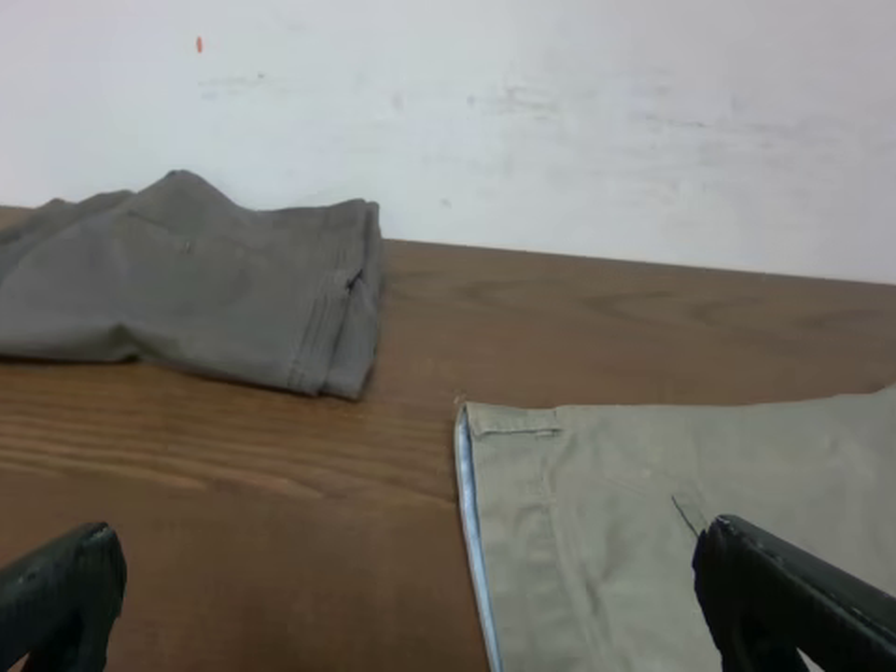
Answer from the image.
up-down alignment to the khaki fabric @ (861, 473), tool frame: down 16.4 centimetres
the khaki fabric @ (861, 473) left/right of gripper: right
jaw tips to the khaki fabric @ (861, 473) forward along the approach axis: 22.3 centimetres
